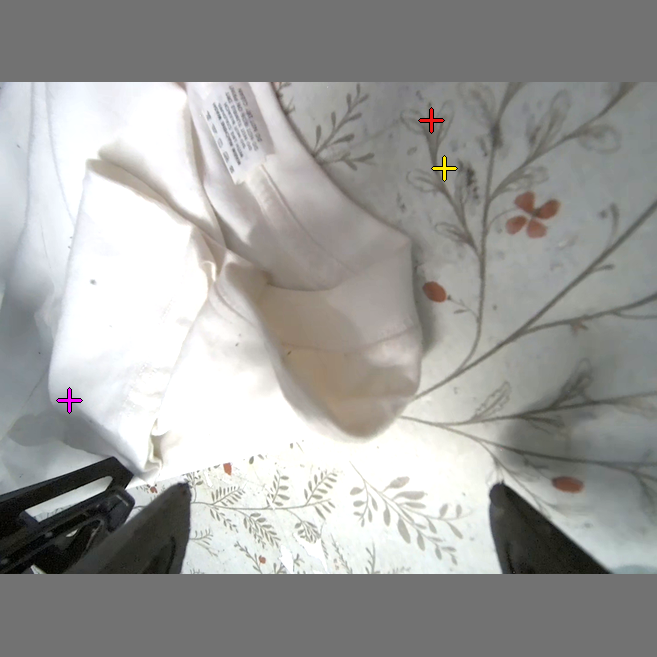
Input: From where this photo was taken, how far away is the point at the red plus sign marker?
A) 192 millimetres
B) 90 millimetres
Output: B
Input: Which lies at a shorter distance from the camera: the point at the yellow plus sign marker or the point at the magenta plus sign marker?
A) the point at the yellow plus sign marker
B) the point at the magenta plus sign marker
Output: A
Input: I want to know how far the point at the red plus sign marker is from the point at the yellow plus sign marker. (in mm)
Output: 14 millimetres
